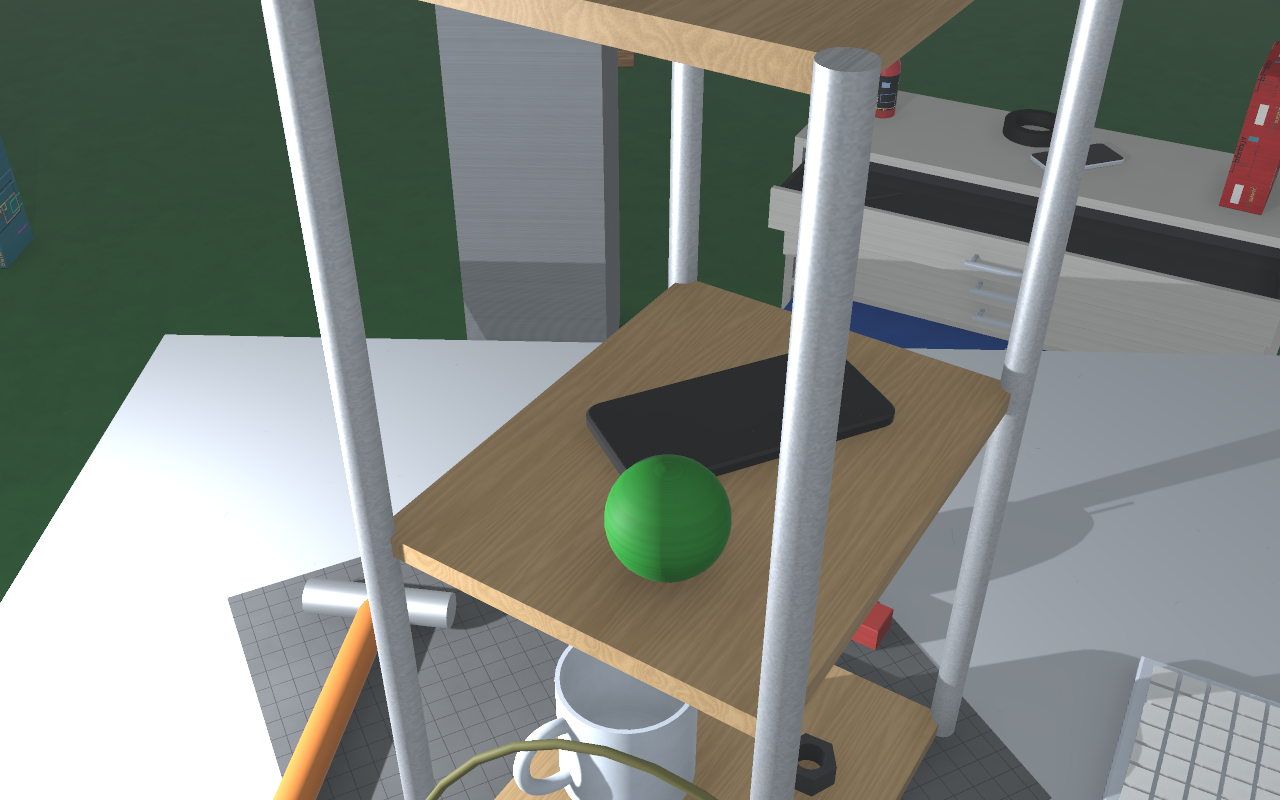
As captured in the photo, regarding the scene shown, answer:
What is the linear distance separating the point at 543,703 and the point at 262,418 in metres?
0.431

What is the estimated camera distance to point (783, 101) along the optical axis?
11.650ft

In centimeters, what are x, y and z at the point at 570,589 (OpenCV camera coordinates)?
(-3.1, 8.5, 56.1)

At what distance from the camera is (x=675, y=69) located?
2.284 feet

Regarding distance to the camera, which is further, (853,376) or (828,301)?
(853,376)

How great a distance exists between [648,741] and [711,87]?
3.104 metres

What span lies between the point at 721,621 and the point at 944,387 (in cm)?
21.8

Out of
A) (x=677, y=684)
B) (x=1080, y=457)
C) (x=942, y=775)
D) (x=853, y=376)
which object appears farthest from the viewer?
(x=1080, y=457)

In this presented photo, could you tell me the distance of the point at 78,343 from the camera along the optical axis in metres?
2.556

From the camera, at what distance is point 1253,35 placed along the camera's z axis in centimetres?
397.5

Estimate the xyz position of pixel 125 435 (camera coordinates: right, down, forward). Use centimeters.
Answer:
(-46.1, 3.2, 112.1)

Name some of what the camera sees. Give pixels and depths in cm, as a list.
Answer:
- hammer [347, 673]: 86.4 cm
- mug [619, 710]: 84.9 cm

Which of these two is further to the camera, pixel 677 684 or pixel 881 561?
pixel 881 561

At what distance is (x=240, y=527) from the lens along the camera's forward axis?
102.3 centimetres

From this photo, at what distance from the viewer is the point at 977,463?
1.090 m

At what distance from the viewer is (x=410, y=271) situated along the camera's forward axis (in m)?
2.789

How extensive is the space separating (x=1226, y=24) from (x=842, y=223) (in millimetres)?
4295

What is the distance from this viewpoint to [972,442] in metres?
0.647
